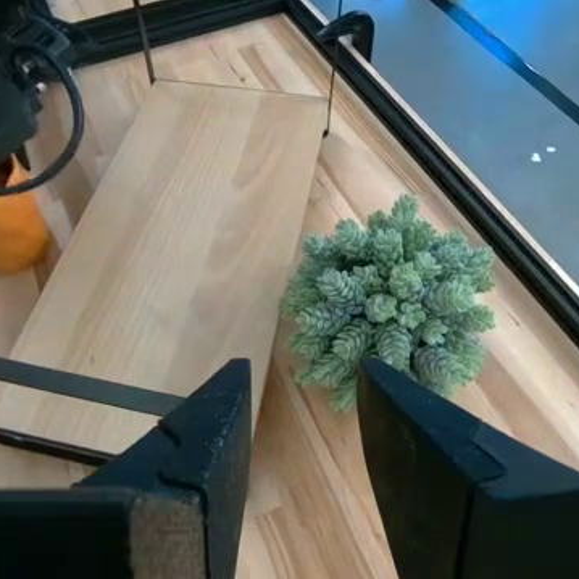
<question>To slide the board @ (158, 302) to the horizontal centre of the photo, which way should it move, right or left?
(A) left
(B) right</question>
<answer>B</answer>
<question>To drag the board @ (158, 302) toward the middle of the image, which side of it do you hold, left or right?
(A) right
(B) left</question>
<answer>A</answer>
